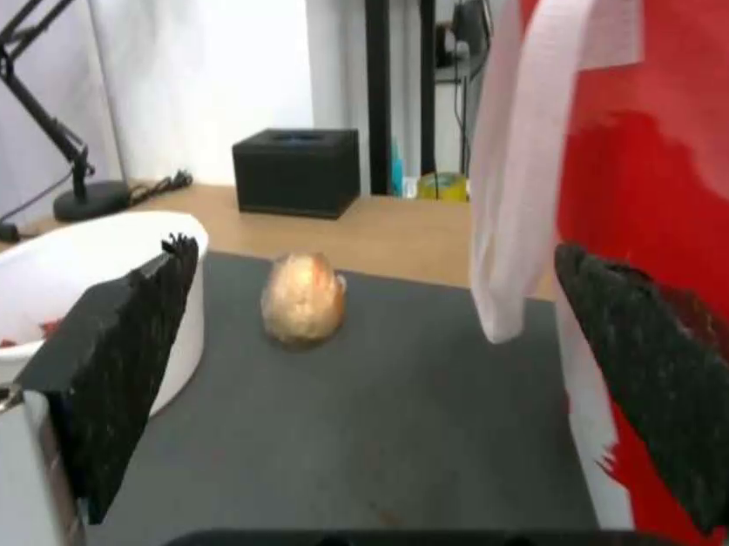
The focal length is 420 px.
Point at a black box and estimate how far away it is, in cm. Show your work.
Position in the image: (292, 171)
Opposite edges: (235, 174), (359, 174)
Size in pixels = 359 - 235 = 124 px
Actual size ≈ 22.4 cm
Distance from the camera = focal length · actual size / size in pixels = 420 · 22.4 / 124 = 75.9 cm
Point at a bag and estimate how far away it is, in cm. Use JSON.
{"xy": [614, 141], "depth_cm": 13.7}
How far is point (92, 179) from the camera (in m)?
1.04
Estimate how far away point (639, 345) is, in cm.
8.9
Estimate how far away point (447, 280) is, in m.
0.53
